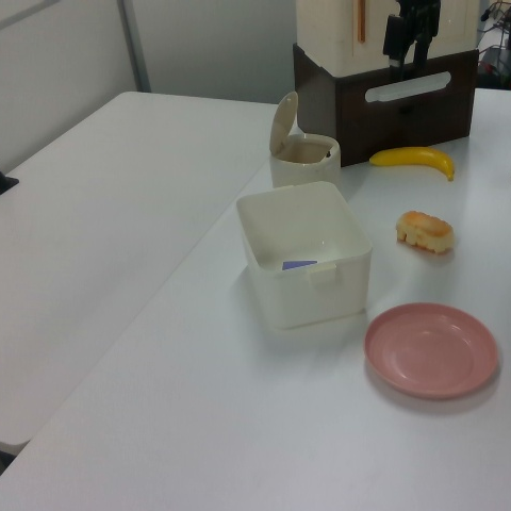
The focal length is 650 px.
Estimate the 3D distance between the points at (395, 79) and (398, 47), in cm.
6.0
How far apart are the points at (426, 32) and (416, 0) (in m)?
0.086
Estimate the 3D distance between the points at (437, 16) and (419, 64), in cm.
8.1
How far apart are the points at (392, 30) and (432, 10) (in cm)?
12.6
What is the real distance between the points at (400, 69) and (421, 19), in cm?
8.0
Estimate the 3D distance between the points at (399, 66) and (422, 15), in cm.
8.7
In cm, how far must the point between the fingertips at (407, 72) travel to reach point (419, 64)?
4.4
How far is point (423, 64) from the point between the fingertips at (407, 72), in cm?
4.5
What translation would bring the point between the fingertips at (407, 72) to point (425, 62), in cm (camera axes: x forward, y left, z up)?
2.0, -3.4, 2.4
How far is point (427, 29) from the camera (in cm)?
105.5
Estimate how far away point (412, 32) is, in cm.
101.8
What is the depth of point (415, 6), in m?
0.993
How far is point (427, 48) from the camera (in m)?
1.096
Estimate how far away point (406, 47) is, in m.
1.022
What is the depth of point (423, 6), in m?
0.992
